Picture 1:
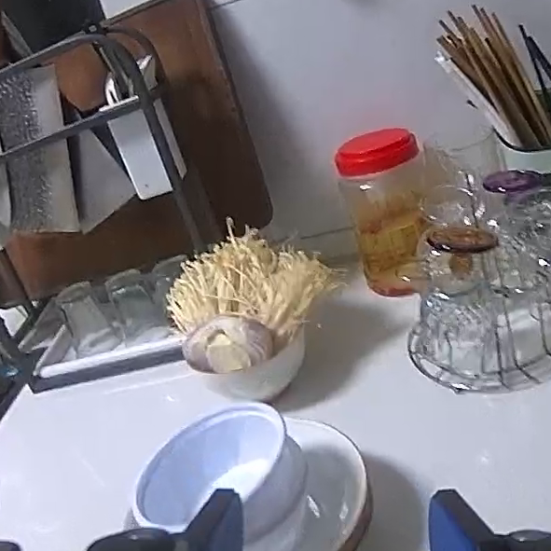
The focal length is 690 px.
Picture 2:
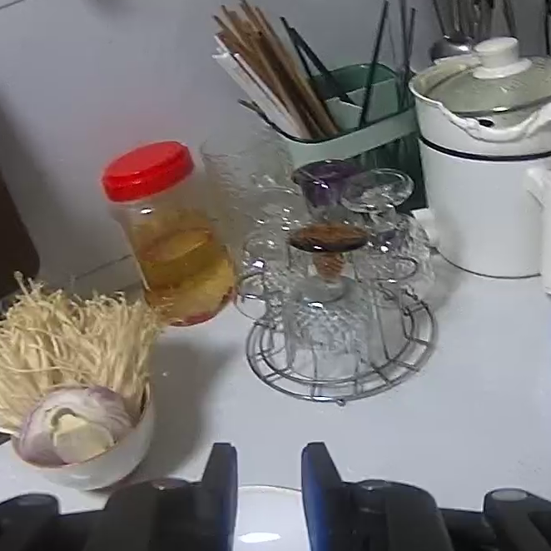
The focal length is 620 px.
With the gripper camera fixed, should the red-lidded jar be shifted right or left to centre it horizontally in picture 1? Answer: Left.
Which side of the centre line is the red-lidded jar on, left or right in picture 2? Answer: Left.
